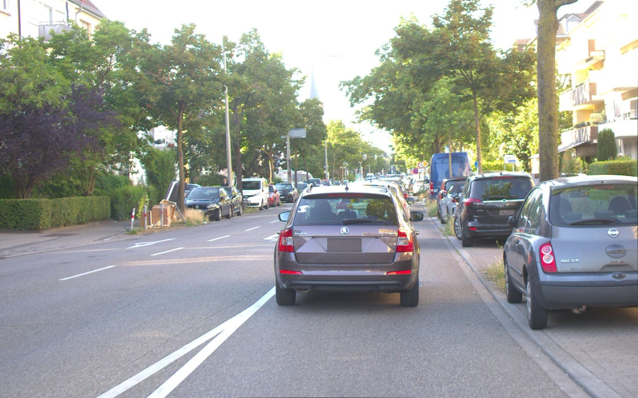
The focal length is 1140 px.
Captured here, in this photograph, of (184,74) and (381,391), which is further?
(184,74)

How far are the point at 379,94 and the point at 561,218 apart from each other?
2110 inches

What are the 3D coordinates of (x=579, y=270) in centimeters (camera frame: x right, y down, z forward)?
(254, 73, 1103)

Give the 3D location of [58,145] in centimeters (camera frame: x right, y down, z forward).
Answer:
(-879, -167, 3870)

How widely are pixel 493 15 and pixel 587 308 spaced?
21.4 m

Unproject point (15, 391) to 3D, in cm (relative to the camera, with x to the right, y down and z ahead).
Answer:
(-219, 142, 827)

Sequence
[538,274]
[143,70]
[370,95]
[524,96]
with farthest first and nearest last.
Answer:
[370,95] > [143,70] > [524,96] > [538,274]

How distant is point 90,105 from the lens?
39.8m

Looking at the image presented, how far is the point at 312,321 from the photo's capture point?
40.8ft

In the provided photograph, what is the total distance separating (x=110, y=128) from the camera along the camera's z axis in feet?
142

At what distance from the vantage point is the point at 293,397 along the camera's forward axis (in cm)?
813

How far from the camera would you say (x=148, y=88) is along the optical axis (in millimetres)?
43422

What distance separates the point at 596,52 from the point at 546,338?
64460 millimetres

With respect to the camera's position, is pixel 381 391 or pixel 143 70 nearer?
pixel 381 391

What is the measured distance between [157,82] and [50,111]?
23.9 feet

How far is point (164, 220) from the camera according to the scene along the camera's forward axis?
43.5 m

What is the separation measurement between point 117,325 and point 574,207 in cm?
505

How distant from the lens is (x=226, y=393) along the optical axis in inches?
326

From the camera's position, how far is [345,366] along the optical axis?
31.1 ft

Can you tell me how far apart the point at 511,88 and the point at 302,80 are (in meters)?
46.2

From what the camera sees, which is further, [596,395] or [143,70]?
[143,70]

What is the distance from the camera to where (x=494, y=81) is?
31.7 metres

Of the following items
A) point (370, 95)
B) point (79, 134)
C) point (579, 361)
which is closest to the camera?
point (579, 361)
